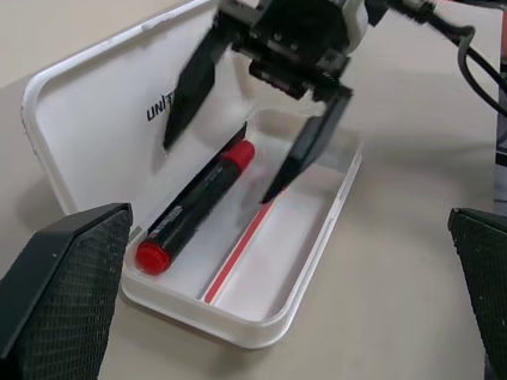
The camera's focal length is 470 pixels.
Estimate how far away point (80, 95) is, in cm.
21.1
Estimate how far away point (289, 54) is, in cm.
23.9
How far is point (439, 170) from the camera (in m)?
0.346
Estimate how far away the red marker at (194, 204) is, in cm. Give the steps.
Real size ≈ 1.7 cm
Endpoints: (184, 197), (207, 215)
Apparent size = √((207 - 184)² + (215 - 197)²) = 29 px
Distance from the camera = focal length × real size / apparent size = 470 × 1.7 / 29 = 27.6 cm
